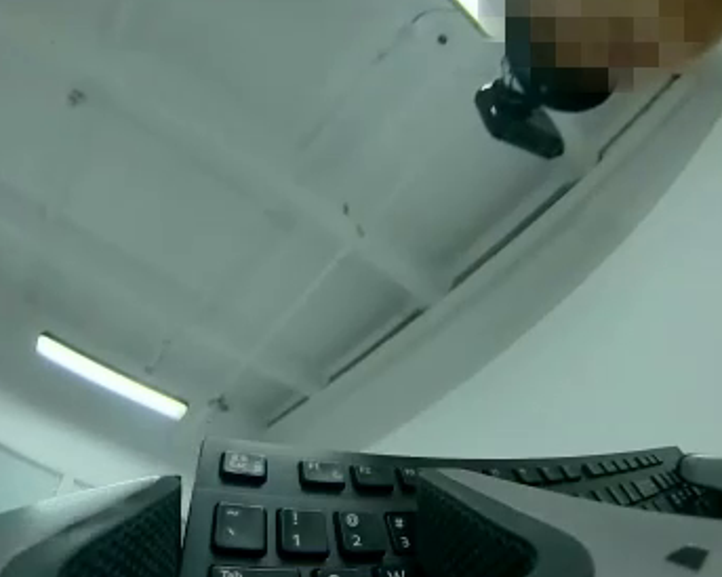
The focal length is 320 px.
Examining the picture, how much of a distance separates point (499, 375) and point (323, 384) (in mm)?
1800

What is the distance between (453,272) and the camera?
2.563 metres

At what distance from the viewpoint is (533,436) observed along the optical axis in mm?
1320

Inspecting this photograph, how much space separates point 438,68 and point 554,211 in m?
1.207

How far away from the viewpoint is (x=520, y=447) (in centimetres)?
133.0

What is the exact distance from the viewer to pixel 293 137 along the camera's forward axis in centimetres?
186.0

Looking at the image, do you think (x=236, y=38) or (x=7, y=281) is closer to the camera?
(x=236, y=38)

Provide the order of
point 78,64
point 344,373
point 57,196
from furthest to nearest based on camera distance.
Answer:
point 344,373 → point 57,196 → point 78,64

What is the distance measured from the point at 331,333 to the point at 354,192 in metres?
1.274

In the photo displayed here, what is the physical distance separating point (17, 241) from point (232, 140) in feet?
5.885

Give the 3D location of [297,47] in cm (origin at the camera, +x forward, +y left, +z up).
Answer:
(158.7, 30.4, 139.4)

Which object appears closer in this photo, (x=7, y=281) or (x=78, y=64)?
(x=78, y=64)

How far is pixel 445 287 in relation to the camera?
2.521 m

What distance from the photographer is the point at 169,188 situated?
184.2cm

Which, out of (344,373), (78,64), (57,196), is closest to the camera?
(78,64)

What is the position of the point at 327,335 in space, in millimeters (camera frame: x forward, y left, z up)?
(2821, 296, -426)

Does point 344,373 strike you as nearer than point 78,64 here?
No

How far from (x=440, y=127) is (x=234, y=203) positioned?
1438 mm

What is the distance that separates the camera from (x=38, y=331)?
1.886 m

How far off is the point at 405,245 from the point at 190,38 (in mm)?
1952

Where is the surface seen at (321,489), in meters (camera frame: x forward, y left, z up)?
(0.096, 0.012, -0.069)

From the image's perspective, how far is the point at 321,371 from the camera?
3.064 m

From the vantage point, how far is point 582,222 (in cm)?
197.2
